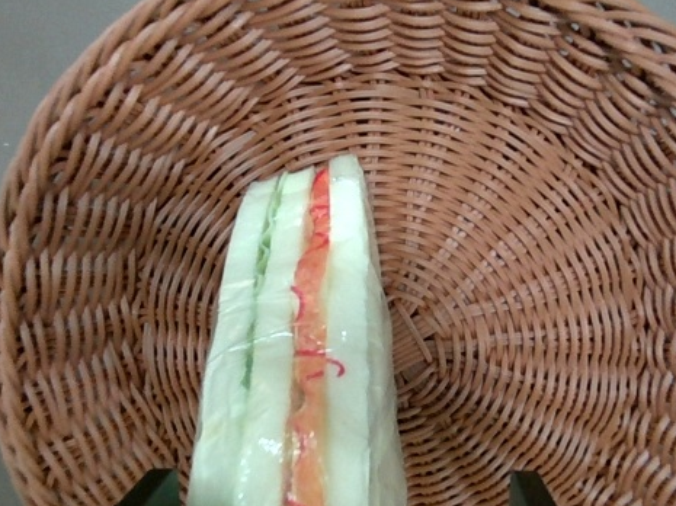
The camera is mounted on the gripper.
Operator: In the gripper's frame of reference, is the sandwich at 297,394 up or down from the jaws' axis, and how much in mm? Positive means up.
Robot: 28
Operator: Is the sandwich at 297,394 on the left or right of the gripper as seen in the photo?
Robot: left
